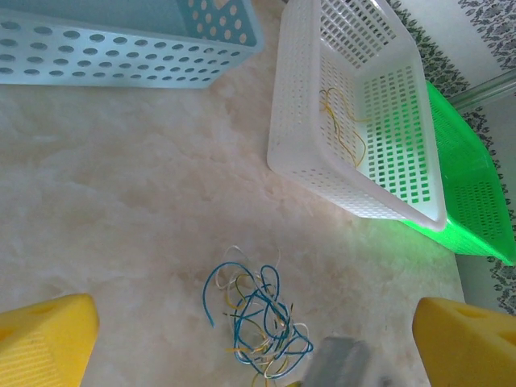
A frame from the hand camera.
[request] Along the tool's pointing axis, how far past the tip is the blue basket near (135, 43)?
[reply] 17.0 cm forward.
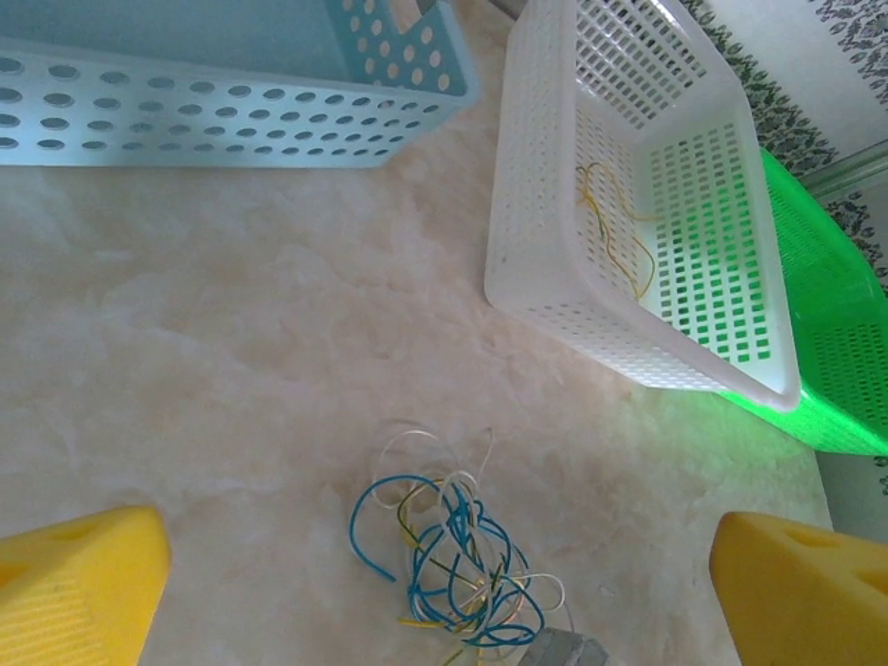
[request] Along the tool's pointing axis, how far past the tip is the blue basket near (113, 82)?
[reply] 13.4 cm forward.
